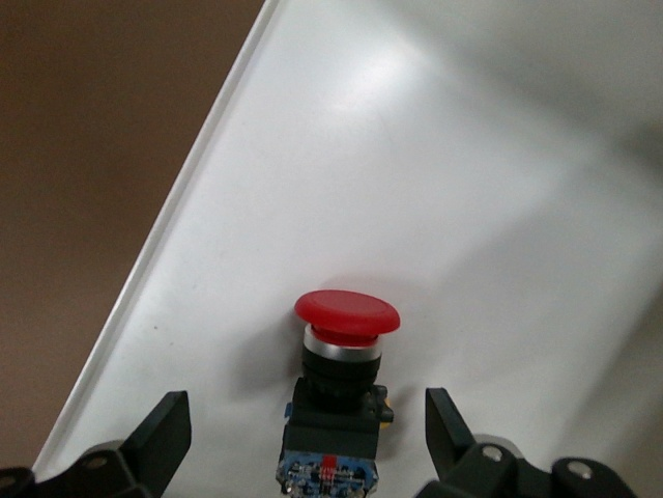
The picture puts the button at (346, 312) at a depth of 5.7 inches.
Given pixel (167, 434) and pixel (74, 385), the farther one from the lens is pixel (74, 385).
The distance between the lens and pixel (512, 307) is 6.9 inches.
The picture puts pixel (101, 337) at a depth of 6.9 inches.
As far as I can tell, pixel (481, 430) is 7.2 inches from the camera.
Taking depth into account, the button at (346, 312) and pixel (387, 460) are 3.4 inches apart.
